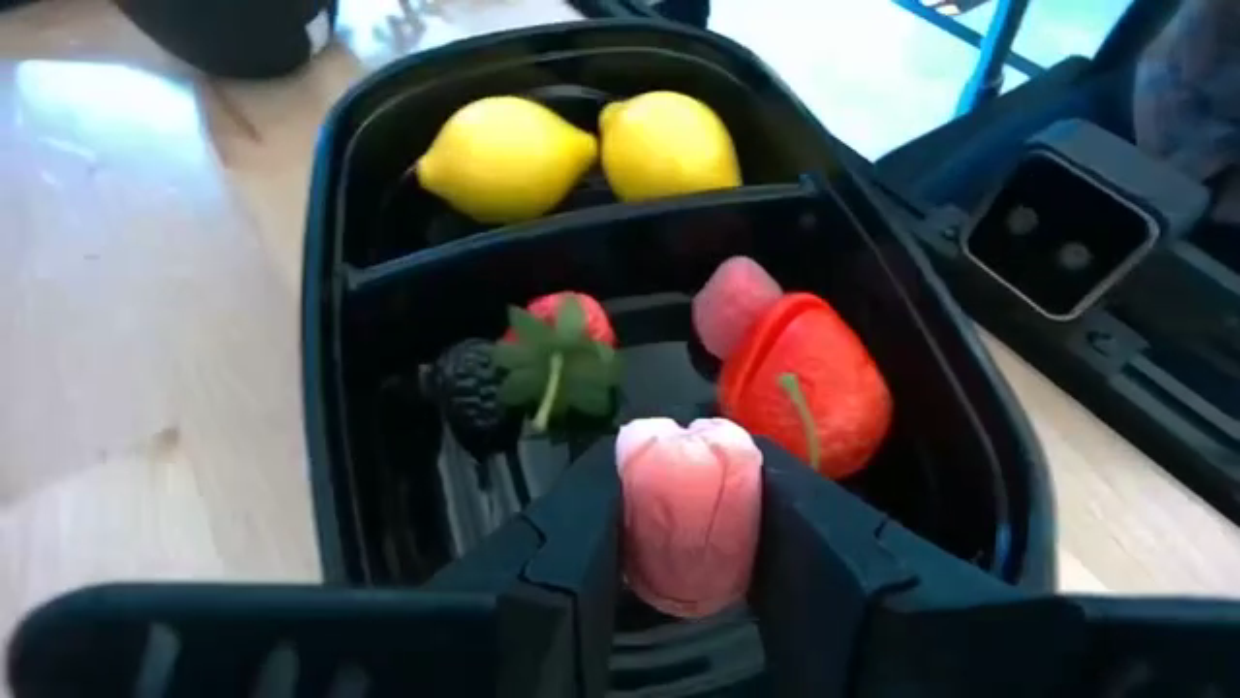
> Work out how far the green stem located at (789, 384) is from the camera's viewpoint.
0.158 m
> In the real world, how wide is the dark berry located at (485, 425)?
0.017 m
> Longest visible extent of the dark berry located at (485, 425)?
0.034 m
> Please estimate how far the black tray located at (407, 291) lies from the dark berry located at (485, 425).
0.044 m
